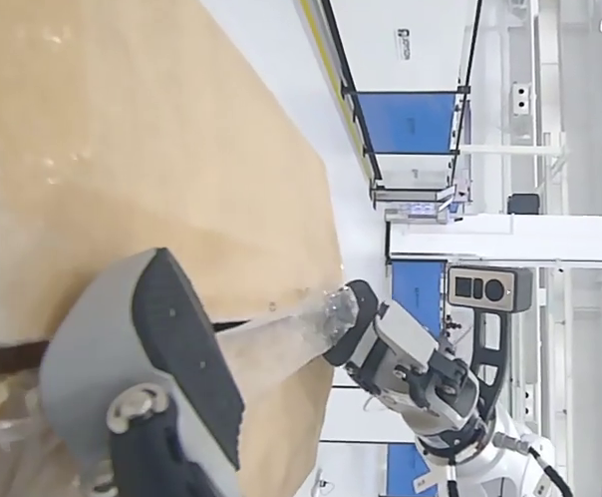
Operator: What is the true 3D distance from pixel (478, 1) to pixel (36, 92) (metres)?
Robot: 3.189
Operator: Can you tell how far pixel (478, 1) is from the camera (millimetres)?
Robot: 2717
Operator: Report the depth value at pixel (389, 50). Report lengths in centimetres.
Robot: 329.8
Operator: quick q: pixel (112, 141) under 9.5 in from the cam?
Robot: yes
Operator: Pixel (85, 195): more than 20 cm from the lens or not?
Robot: no
